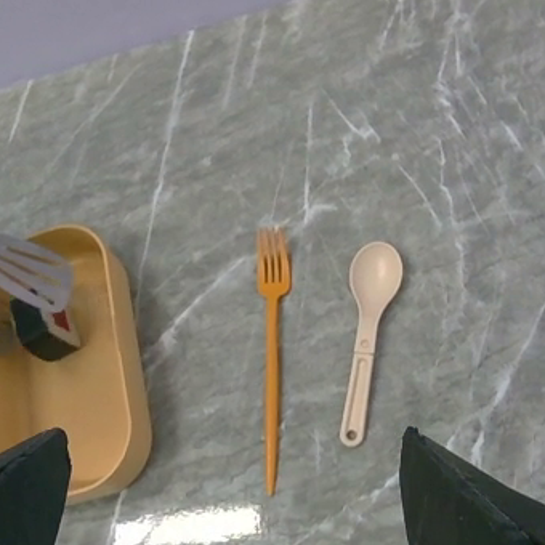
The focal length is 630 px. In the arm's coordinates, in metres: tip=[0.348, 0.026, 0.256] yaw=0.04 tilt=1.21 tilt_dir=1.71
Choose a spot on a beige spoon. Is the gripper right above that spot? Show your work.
Beige spoon: at (377, 271)
Going straight down, the gripper lands at: (355, 524)
Offset right in the image: about 0.024 m
Offset up in the image: about 0.158 m
Image right, in the arm's axes = (cos(yaw), sin(yaw)) = (cos(0.04), sin(0.04)) = (0.999, 0.040)
Image up, in the arm's axes = (-sin(yaw), cos(yaw)) = (-0.040, 0.999)
Move = offset right * image right + offset up * image up = 0.024 * (0.999, 0.040) + 0.158 * (-0.040, 0.999) = (0.018, 0.159) m
New position = tip + move = (0.348, 0.026) + (0.018, 0.159) = (0.366, 0.185) m
Distance to move = sqrt(0.018^2 + 0.159^2) = 0.160 m
Lined up (within 0.02 m)? 0.160 >= 0.02, so no
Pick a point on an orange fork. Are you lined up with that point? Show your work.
Orange fork: at (274, 260)
Going straight down, the gripper lands at: (355, 524)
Offset right in the image: about -0.045 m
Offset up in the image: about 0.178 m
Image right, in the arm's axes = (cos(yaw), sin(yaw)) = (cos(0.04), sin(0.04)) = (0.999, 0.040)
Image up, in the arm's axes = (-sin(yaw), cos(yaw)) = (-0.040, 0.999)
Move = offset right * image right + offset up * image up = -0.045 * (0.999, 0.040) + 0.178 * (-0.040, 0.999) = (-0.052, 0.176) m
New position = tip + move = (0.348, 0.026) + (-0.052, 0.176) = (0.296, 0.202) m
Distance to move = sqrt((-0.052)^2 + 0.176^2) = 0.184 m
Lined up (within 0.02 m)? 0.184 >= 0.02, so no
